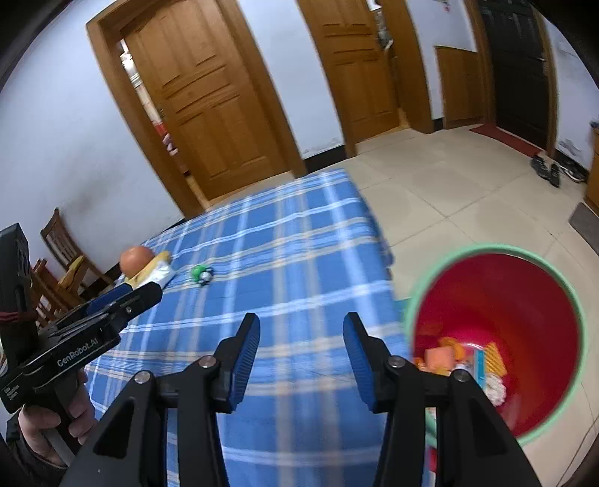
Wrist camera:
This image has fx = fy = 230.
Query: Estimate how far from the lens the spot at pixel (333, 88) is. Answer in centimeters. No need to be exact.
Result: 128 cm
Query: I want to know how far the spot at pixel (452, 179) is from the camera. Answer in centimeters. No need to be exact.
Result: 115 cm
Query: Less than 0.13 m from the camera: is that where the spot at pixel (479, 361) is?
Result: No
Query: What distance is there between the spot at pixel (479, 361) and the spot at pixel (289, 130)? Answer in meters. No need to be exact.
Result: 1.60 m
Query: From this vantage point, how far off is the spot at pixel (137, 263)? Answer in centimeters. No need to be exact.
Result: 35 cm
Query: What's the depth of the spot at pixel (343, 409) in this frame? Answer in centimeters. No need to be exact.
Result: 15 cm
